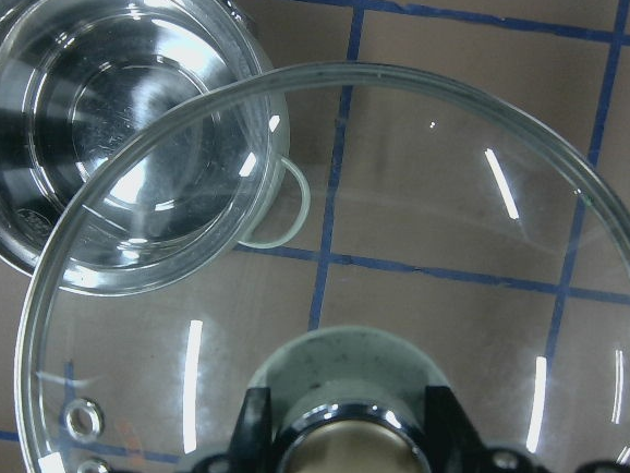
The spot at <479, 301> sits 19.5 in from the camera.
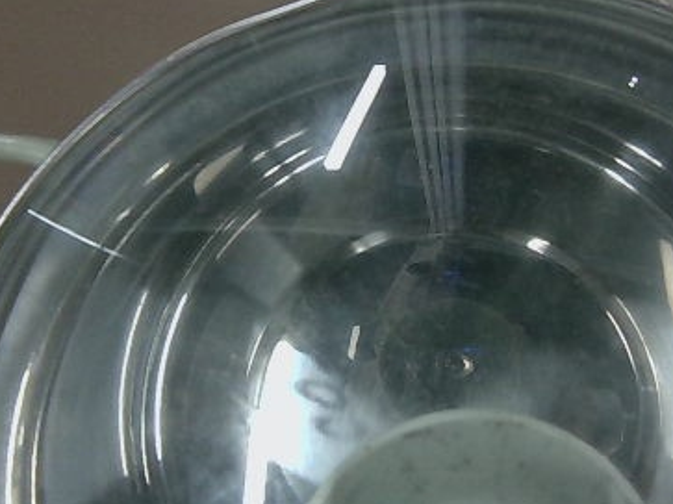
The spot at <0, 245> sits 7.6 in from the camera.
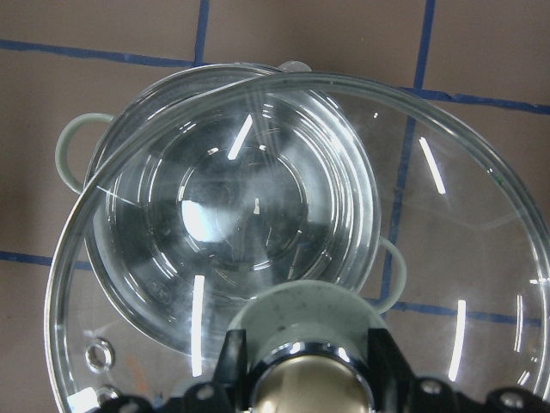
The spot at <271, 355> sits 5.2 in from the camera.
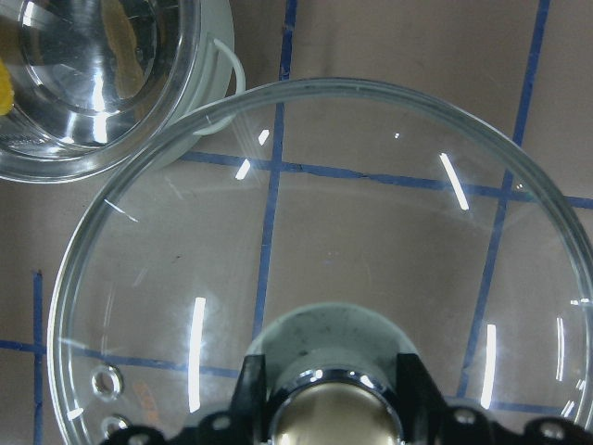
The spot at <510, 298> sits 17.9 in from the camera.
